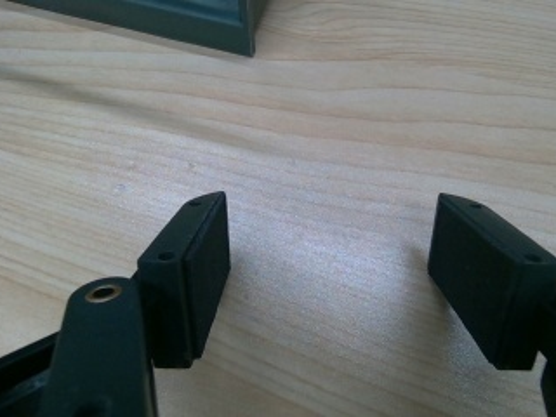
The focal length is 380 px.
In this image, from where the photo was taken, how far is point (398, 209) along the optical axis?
11.3cm

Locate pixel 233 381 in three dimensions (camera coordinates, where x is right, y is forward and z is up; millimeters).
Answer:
(-11, 92, -42)

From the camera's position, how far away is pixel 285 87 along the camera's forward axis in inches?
5.54

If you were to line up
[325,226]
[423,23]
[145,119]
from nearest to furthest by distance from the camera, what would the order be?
[325,226] < [145,119] < [423,23]

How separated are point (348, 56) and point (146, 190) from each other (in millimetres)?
92

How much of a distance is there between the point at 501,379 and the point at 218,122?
0.113 meters

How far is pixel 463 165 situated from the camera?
12.0cm

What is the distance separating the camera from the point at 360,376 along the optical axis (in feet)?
0.299

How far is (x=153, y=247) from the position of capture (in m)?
0.070

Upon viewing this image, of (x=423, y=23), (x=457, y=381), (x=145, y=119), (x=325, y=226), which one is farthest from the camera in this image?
(x=423, y=23)

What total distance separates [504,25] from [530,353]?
146 mm

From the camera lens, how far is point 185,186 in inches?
4.77

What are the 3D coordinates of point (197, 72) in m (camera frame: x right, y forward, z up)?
(-0.031, 0.147, 0.052)

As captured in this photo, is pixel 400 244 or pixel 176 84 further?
pixel 176 84

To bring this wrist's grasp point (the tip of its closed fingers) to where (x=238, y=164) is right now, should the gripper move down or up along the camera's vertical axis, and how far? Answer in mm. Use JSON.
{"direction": "up", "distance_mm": 21}

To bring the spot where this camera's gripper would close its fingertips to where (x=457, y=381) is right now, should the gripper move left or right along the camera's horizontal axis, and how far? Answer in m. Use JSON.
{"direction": "right", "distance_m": 0.028}

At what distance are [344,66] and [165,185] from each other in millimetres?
81

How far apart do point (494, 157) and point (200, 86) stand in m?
0.107

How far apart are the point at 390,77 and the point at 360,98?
0.054 feet

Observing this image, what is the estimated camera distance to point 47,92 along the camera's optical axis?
0.144 meters

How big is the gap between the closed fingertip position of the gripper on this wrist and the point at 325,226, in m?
0.002

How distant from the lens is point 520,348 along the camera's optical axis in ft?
0.215

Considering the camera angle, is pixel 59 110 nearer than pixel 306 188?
No

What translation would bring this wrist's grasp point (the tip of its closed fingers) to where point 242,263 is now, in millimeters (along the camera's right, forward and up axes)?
(-25, -4, -9)

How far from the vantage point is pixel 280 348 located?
0.095m

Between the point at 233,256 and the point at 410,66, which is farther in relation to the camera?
the point at 410,66

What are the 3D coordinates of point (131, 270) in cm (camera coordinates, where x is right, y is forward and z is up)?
(-4.1, 10.8, -1.7)
